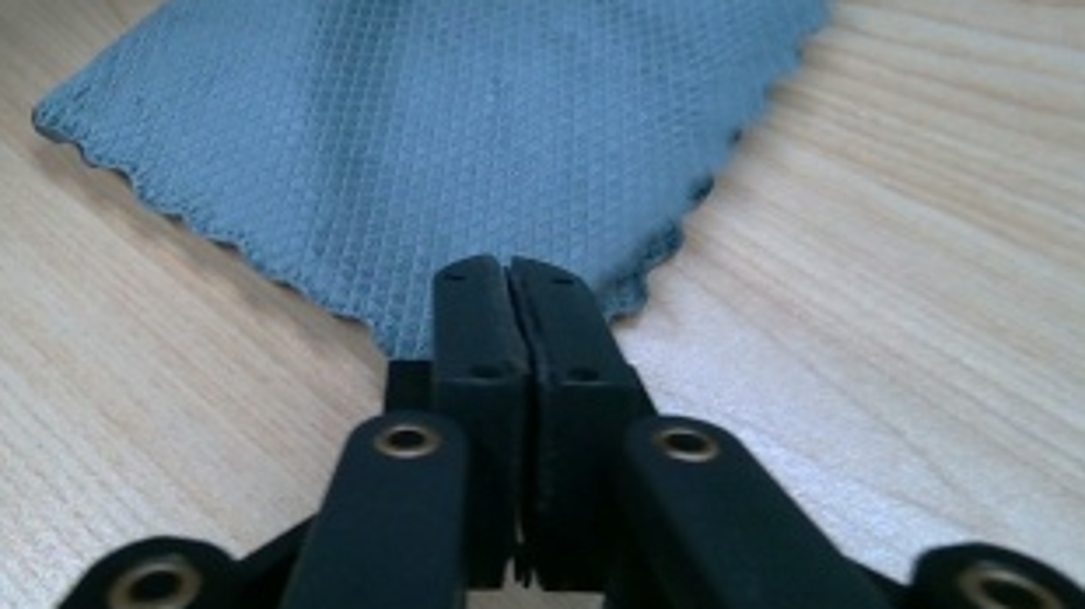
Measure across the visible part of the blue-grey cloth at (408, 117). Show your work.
Actual span ≈ 14.1 cm
Edges: (36, 117), (754, 117)
Span in the image = 754 - 36 = 718 px
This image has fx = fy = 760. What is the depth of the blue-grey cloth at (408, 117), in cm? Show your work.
Depth = focal length · actual span / span in the image = 760 · 14.1 / 718 = 14.9 cm
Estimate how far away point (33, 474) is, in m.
0.118
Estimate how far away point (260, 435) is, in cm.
12.0
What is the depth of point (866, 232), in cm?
13.1
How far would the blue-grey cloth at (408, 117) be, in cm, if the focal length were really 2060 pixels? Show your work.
Depth = focal length · actual span / span in the image = 2060 · 14.1 / 718 = 40.5 cm
